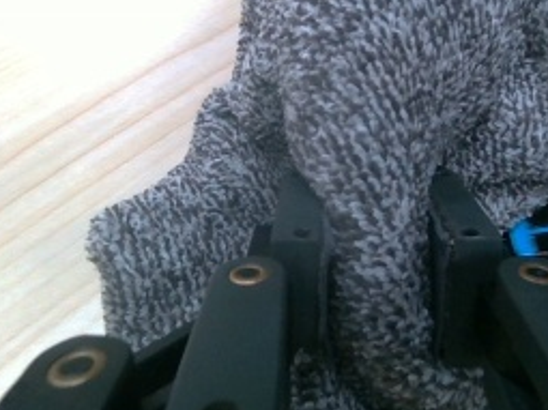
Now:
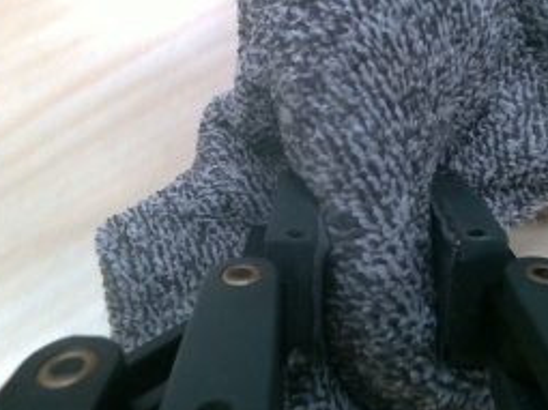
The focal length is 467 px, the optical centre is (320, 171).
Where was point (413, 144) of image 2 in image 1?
moved
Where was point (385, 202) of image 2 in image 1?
moved
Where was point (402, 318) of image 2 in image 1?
moved
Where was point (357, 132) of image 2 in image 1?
moved
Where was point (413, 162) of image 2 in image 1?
moved
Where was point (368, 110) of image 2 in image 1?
moved
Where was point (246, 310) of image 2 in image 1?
on the gripper
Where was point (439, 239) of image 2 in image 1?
on the gripper
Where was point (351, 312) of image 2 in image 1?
moved
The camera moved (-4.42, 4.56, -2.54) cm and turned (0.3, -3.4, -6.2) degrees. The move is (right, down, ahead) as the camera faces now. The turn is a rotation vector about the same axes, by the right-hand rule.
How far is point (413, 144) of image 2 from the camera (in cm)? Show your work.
In image 1: it moved, so can't triangulate
Depth ≈ 8.0 cm
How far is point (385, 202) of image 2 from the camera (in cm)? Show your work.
In image 1: it moved, so can't triangulate
Depth ≈ 7.8 cm
